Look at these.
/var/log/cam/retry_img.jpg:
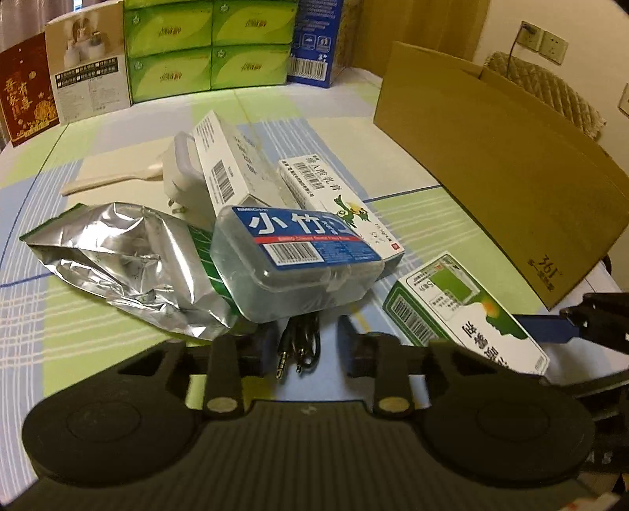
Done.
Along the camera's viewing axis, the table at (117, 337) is 14.8 centimetres out.
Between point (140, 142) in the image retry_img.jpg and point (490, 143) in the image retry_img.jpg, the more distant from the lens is point (140, 142) in the image retry_img.jpg.
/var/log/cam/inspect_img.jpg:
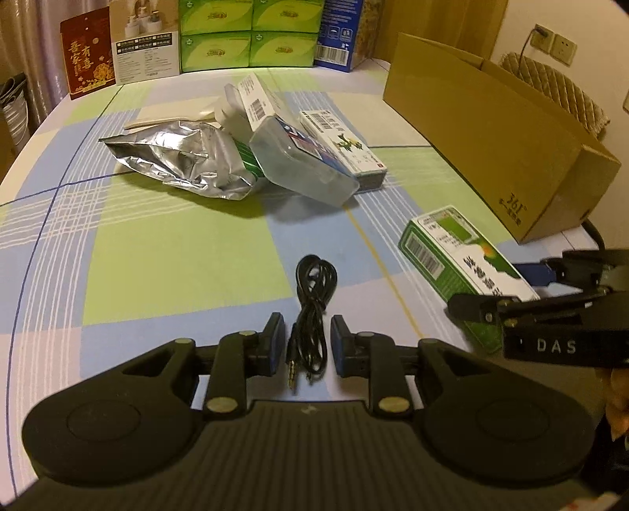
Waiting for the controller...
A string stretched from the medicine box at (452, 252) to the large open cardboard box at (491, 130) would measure 17.7 centimetres.
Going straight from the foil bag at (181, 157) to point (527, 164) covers 32.6 centimetres.
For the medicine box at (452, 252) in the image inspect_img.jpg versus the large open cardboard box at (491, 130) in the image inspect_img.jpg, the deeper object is the large open cardboard box.
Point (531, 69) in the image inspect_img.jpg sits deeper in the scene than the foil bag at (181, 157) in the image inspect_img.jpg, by 34.6 centimetres.
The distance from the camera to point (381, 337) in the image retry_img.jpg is 10.0 centimetres.
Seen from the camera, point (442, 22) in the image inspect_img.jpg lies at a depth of 60.3 centimetres.
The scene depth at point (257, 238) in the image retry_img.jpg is 12.4 centimetres.
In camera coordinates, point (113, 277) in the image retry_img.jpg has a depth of 15.4 centimetres.
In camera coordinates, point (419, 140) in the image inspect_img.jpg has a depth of 36.5 centimetres.
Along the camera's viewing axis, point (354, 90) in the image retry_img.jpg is 48.3 centimetres out.
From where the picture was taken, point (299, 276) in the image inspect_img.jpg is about 18.9 centimetres away.
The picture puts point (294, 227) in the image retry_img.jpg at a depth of 14.3 centimetres.
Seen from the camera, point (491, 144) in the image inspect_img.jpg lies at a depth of 26.1 centimetres.
